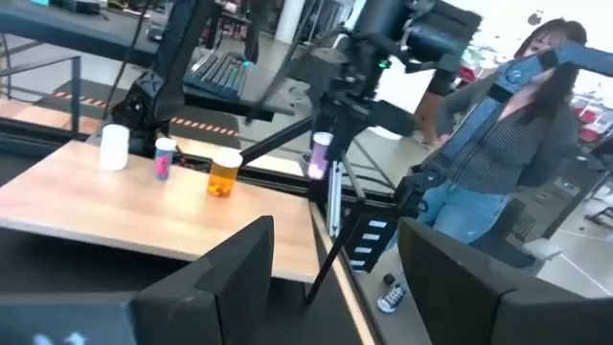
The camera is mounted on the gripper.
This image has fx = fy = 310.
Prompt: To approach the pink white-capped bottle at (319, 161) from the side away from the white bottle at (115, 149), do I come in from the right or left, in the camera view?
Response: right

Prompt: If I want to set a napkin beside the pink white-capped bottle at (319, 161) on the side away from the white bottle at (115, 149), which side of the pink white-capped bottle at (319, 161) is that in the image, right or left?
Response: right

